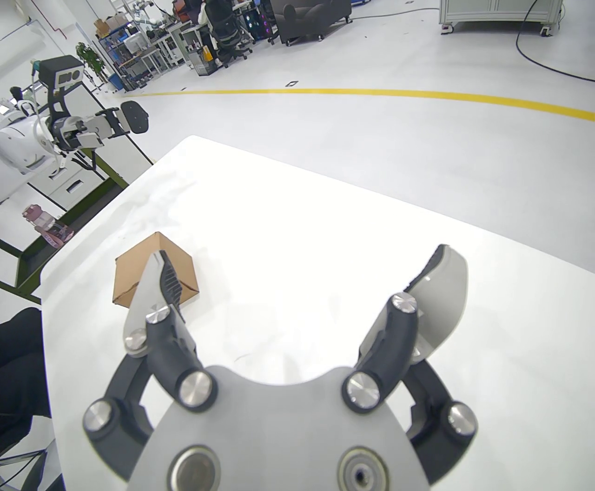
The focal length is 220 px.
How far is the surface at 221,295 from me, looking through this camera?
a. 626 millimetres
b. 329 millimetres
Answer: b
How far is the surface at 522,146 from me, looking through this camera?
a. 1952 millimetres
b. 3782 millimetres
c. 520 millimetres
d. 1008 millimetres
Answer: d
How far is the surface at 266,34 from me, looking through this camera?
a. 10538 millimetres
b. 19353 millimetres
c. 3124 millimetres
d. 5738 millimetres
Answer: c
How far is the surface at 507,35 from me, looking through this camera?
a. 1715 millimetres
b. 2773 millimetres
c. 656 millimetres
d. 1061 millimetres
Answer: a
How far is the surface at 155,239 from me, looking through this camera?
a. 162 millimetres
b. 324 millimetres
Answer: b
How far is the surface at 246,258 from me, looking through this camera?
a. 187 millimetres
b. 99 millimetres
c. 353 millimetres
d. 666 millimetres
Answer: c
